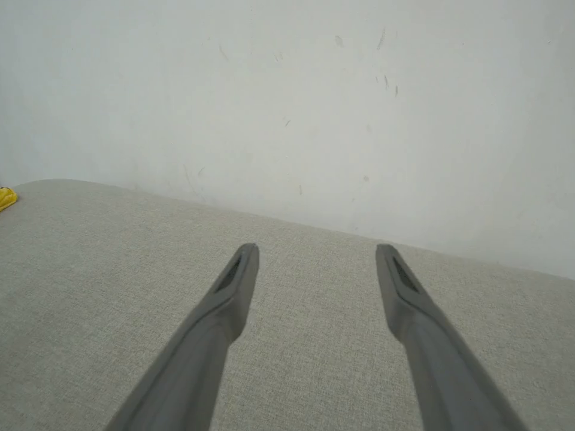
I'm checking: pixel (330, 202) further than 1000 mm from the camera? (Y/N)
N

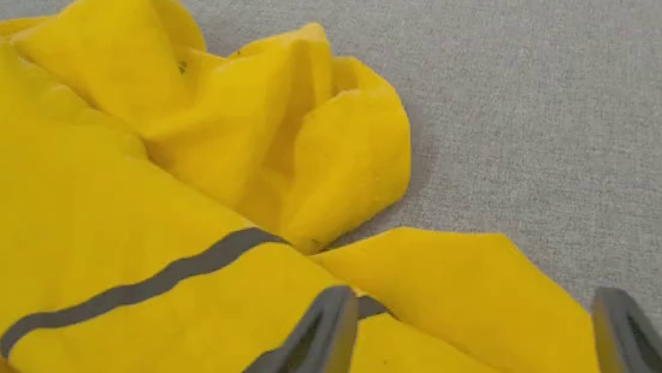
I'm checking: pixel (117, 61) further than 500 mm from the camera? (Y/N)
N

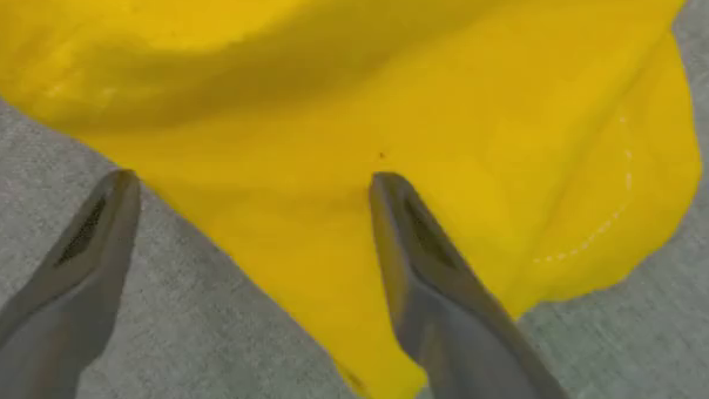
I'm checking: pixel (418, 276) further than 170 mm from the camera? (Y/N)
N

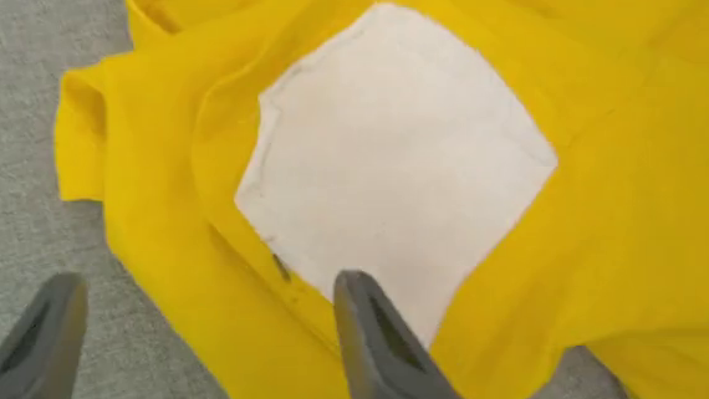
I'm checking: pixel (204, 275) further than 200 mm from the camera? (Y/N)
N

